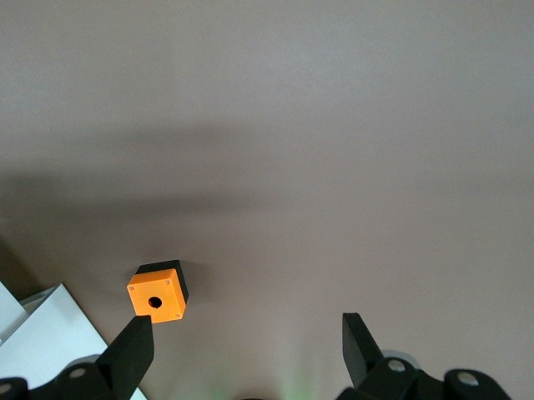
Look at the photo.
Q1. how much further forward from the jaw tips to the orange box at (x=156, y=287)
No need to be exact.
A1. 34 centimetres

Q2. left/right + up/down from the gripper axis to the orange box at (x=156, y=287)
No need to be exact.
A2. 17 centimetres left, 12 centimetres down

